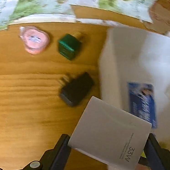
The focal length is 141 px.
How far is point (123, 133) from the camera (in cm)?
10.2
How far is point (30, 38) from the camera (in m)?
0.212
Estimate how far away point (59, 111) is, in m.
0.218
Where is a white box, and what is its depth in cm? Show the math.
Position in the image: (110, 134)
Edges: (99, 160), (123, 110)
Apparent span = sqrt((123 - 99)**2 + (160 - 110)**2) = 55 px
Actual span ~ 4.2 cm
Distance from the camera = focal length * actual span / apparent span = 141 * 4.2 / 55 = 10.8 cm
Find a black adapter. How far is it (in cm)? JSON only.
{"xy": [76, 88], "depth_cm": 21.3}
